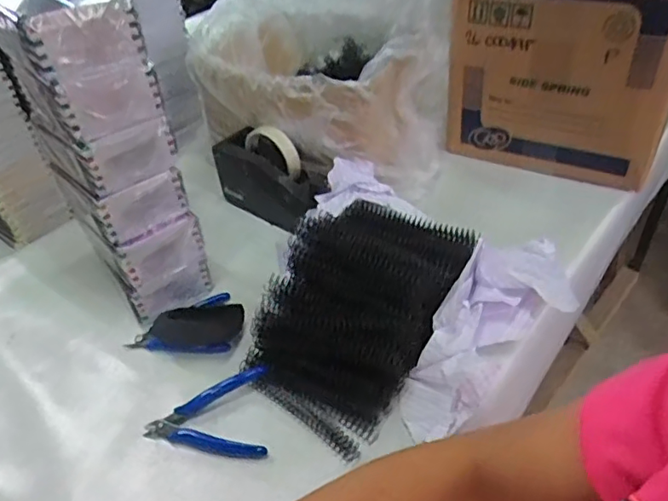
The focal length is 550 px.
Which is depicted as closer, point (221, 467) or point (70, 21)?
point (70, 21)

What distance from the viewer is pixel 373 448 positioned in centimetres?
49.0

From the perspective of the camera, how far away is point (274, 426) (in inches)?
20.15

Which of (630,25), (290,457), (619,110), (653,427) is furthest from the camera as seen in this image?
(619,110)

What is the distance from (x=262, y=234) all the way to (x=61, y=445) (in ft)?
1.106

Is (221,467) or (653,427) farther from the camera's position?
(221,467)

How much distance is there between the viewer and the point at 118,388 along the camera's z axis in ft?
1.861

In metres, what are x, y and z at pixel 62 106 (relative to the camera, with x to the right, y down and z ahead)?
(-0.237, -0.125, 0.478)

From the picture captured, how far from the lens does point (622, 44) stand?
1.999 feet

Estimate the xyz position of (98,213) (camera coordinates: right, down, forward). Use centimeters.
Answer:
(-23.2, -3.7, 54.0)

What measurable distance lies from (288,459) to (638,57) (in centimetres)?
56.8

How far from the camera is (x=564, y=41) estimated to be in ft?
2.277

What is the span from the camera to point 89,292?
67.1 centimetres

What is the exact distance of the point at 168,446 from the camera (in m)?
0.510

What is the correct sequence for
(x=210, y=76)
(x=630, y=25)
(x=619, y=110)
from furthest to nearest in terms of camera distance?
(x=210, y=76) → (x=619, y=110) → (x=630, y=25)

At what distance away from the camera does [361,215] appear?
651mm

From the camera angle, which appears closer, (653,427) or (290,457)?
(653,427)

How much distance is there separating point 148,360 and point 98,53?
311 millimetres

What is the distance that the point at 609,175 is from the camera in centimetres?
69.9

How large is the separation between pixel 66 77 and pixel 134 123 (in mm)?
72

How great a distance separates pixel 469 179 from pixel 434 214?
9.2 centimetres

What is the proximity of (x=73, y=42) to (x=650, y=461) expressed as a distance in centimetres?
49.5

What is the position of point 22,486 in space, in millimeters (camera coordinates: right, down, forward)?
(-282, 214, 496)
